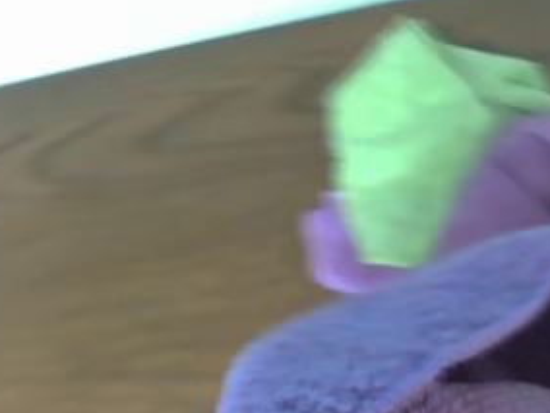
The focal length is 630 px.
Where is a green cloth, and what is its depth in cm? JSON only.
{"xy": [427, 95], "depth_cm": 47.2}
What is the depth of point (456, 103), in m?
0.460
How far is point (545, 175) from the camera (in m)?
0.433
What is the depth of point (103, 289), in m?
0.515
